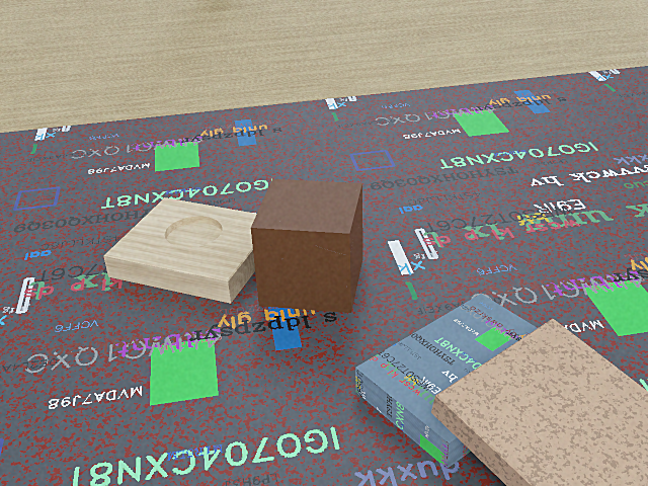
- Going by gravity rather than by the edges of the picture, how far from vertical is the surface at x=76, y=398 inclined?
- 90°
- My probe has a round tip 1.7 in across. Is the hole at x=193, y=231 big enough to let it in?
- No
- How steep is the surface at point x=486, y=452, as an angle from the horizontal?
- 89°
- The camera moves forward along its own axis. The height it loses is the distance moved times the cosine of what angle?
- 56°
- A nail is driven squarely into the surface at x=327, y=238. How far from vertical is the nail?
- 90°
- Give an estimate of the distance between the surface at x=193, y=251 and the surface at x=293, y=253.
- 2.2 in
